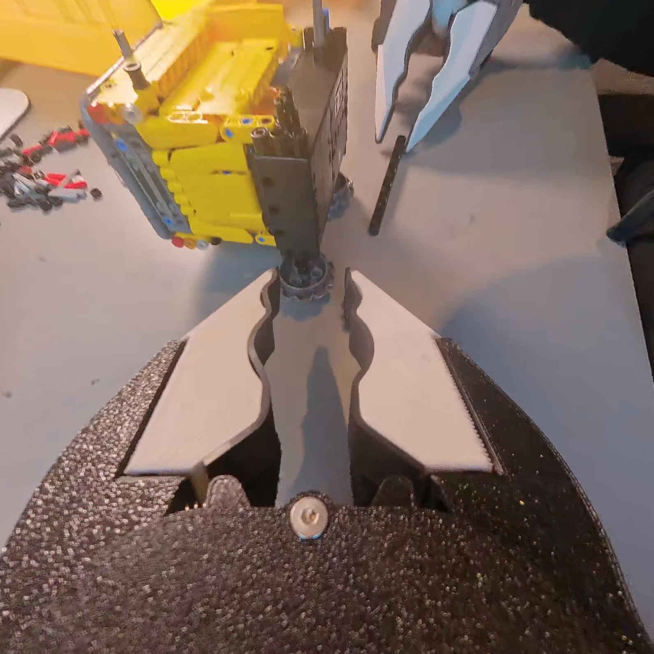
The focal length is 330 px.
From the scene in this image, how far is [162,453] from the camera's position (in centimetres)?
6.6

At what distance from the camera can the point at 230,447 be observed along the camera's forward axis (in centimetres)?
6.7

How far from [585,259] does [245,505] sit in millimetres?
268

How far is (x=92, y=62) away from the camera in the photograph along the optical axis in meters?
0.303

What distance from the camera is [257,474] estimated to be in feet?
0.580

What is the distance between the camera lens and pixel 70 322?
21.3 cm

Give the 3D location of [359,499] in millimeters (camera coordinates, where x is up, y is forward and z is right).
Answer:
(-86, 174, 16)

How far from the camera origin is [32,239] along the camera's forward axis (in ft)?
0.786

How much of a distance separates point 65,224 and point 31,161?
0.085m

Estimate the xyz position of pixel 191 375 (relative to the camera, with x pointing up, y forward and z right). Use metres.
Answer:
(-0.012, 0.082, -0.034)

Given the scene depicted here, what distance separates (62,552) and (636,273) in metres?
0.311

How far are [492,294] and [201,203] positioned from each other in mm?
187

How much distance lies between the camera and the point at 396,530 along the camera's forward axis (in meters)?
0.053

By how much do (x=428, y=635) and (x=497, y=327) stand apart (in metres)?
0.195

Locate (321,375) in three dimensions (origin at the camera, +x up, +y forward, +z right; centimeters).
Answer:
(-2.8, 19.9, -0.4)

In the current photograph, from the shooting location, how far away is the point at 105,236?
0.788ft

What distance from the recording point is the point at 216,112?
13.5 centimetres

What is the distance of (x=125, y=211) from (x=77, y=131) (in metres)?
0.113
